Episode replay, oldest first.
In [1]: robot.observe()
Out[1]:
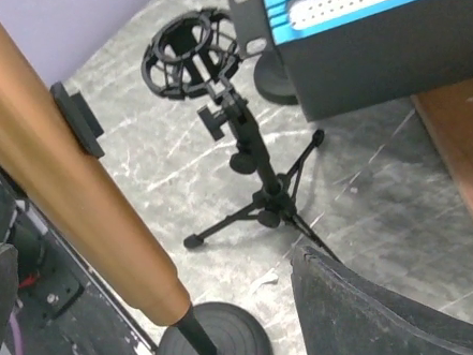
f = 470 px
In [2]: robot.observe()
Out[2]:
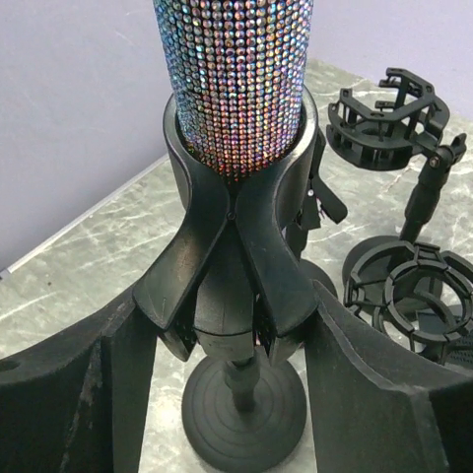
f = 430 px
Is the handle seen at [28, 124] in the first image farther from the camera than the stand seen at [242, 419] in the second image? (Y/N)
N
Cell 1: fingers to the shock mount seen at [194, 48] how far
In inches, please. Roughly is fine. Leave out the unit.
10
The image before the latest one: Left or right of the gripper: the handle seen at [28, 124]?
left
